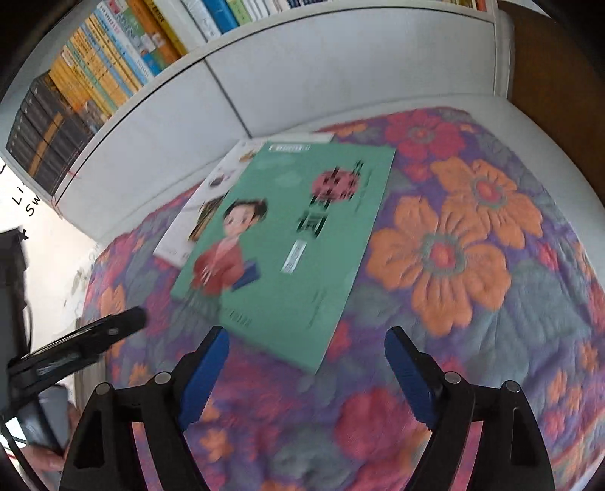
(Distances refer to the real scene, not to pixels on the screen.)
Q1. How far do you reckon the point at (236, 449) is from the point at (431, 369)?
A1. Just about 15.5cm.

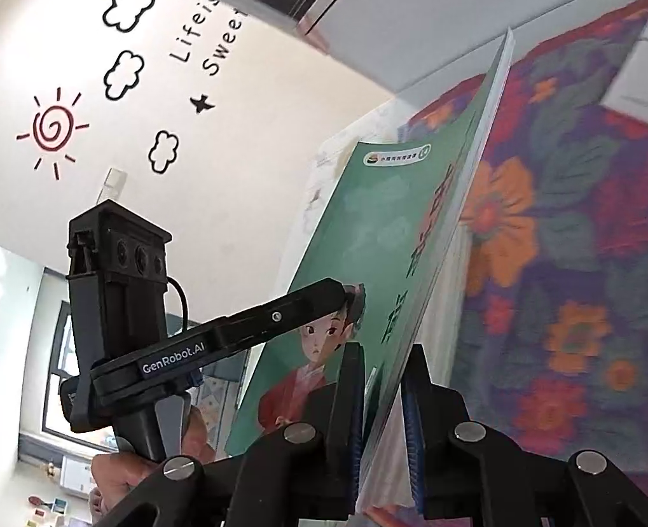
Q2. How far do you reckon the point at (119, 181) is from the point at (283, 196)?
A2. Just about 70.0cm.

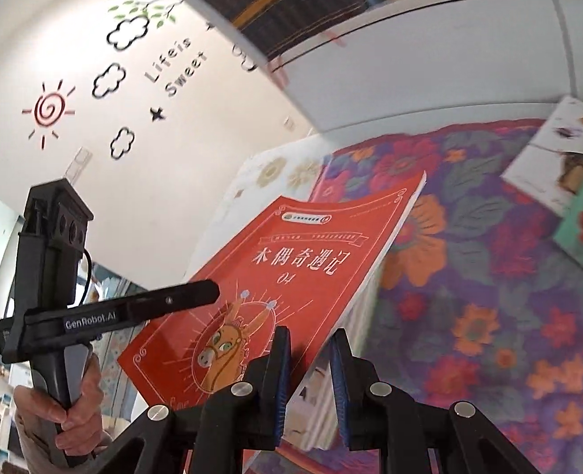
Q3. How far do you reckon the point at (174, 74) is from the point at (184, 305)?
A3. Just about 170.7cm.

